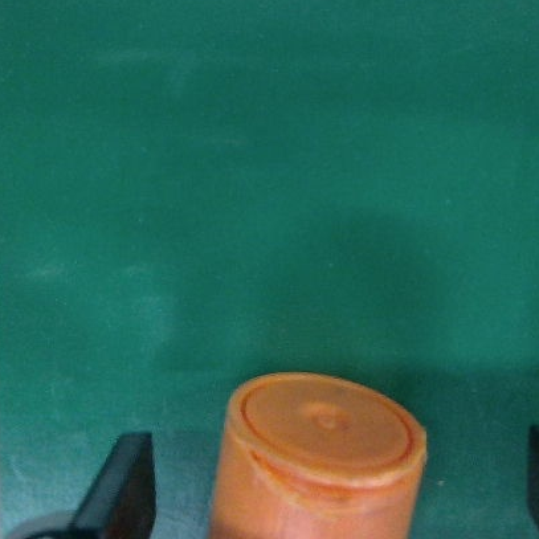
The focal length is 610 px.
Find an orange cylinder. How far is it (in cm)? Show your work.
Location: (322, 460)
Edge pixels: (220, 456), (425, 456)
Span in the image = 425 - 220 = 205 px
Actual span ≈ 4.7 cm
Distance from the camera = focal length * actual span / span in the image = 610 * 4.7 / 205 = 14.0 cm
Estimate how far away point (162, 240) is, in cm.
14.9
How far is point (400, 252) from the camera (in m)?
0.151
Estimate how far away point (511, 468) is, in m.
0.163
